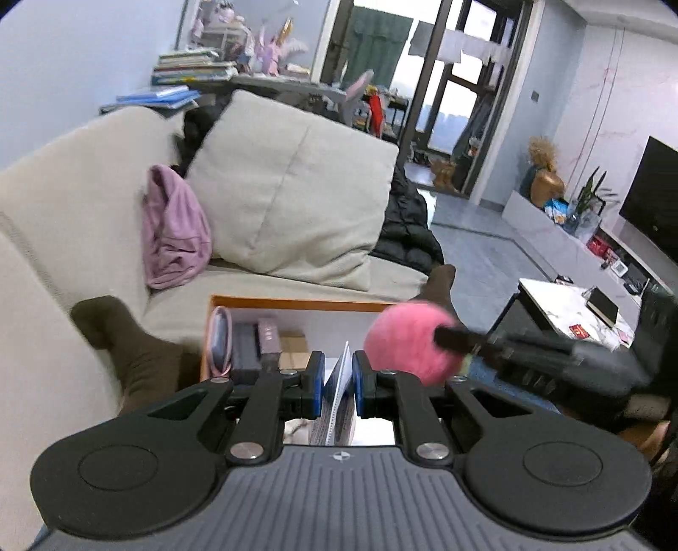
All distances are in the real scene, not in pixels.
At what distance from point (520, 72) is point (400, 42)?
3.663ft

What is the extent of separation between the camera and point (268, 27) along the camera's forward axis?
1.410 meters

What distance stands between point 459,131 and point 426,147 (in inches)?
18.33

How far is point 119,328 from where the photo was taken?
336 millimetres

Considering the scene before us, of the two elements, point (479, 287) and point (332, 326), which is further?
point (479, 287)

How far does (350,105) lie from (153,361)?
4.803 ft

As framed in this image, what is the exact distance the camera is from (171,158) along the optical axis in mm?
630

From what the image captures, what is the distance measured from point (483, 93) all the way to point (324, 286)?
141.12 inches

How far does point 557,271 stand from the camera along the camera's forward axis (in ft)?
6.655

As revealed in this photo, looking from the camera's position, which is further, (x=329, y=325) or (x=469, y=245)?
(x=469, y=245)

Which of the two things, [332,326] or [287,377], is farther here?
[332,326]

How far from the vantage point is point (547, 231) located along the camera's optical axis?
2129 mm

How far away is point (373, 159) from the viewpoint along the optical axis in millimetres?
682

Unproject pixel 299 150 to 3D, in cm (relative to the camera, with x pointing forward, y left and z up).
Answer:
(60.9, 7.9, 28.1)

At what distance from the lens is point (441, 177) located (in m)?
2.869

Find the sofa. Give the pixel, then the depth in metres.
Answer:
(85, 203), 0.338 metres

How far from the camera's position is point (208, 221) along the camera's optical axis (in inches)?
20.95

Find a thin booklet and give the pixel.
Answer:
(339,399)

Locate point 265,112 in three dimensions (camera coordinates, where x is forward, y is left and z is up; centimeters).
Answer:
(61.9, 16.2, 38.9)
